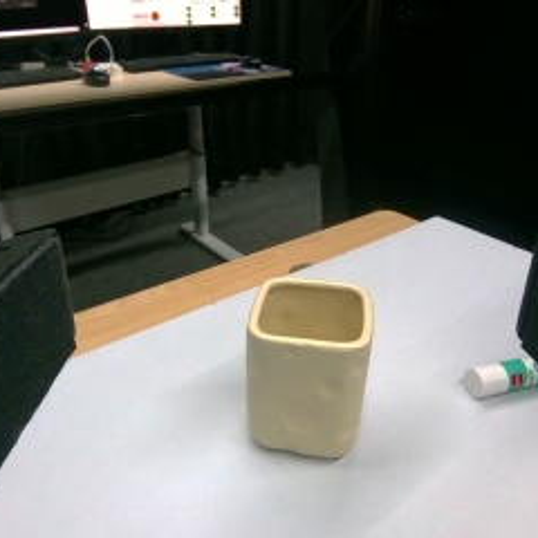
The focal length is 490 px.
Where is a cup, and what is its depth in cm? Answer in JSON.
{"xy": [303, 409], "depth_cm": 33.1}
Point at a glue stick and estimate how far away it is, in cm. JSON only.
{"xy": [507, 375], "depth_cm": 40.6}
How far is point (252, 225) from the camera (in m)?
2.281
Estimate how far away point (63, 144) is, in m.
2.016
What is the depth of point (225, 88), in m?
1.308
